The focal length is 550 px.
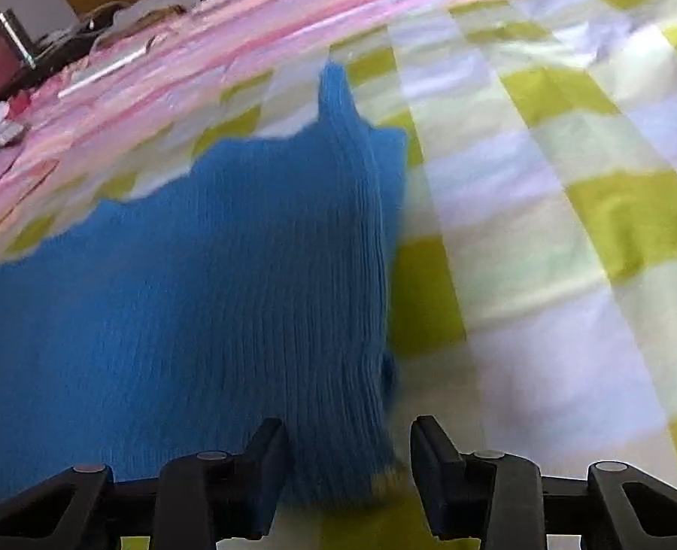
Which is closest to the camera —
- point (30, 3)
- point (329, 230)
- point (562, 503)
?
point (562, 503)

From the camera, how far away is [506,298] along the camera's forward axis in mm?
199

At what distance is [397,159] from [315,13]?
44.1 centimetres

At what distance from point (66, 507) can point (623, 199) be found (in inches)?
8.44

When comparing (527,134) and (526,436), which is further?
(527,134)

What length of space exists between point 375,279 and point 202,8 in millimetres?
1082

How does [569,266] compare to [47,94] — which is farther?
[47,94]

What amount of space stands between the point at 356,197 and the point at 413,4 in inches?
14.30

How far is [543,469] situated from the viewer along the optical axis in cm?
15.0

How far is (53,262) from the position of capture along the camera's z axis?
0.35 m

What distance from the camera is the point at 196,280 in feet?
0.79

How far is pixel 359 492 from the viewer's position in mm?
158

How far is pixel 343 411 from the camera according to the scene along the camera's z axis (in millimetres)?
167

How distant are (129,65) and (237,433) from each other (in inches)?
36.58

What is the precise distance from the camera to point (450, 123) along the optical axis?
0.965 ft

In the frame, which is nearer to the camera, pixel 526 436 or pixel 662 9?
pixel 526 436

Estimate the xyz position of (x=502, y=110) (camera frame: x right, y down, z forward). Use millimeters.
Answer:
(88, -88, 283)

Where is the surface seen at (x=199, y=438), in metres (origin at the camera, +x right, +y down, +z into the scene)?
(-0.047, 0.055, 0.181)

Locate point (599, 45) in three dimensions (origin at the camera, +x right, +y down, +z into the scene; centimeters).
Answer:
(16.1, -14.5, 30.2)

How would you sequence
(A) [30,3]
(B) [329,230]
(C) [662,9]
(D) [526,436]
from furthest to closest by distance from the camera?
(A) [30,3]
(C) [662,9]
(B) [329,230]
(D) [526,436]

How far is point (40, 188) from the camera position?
0.61 m

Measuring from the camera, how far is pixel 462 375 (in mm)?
186

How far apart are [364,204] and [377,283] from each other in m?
0.04
